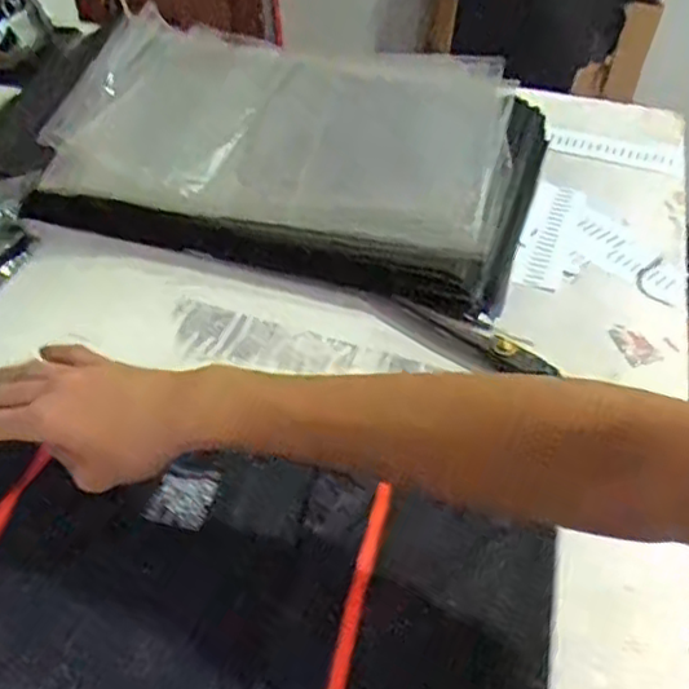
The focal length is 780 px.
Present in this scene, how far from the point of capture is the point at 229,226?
627 millimetres

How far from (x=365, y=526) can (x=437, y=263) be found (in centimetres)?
22.5

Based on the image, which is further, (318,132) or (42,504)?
(318,132)

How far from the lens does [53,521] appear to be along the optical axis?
484 millimetres

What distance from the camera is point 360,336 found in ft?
1.942

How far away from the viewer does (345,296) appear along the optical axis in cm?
61.3

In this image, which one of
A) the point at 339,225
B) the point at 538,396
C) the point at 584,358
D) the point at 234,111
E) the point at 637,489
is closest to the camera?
the point at 637,489

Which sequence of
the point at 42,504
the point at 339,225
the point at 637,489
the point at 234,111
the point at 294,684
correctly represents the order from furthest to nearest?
the point at 234,111
the point at 339,225
the point at 42,504
the point at 294,684
the point at 637,489

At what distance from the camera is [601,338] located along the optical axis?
1.960 feet

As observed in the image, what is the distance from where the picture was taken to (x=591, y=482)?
0.338 metres

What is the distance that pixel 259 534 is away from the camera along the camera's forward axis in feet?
1.581

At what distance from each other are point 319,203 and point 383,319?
0.118 meters

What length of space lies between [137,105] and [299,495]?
0.401 meters

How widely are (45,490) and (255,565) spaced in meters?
0.143

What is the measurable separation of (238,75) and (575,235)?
0.356 metres

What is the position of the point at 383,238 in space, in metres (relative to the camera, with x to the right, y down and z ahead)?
(0.031, -0.085, 0.627)

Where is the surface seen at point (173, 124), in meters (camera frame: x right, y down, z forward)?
(-0.151, -0.195, 0.690)

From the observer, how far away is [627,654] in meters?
0.427

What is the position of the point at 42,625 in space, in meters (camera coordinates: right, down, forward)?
(-0.172, 0.159, 0.441)

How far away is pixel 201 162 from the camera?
2.157ft

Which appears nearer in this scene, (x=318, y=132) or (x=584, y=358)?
(x=584, y=358)

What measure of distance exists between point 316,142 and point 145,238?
0.165 metres

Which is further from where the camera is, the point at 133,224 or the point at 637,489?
the point at 133,224
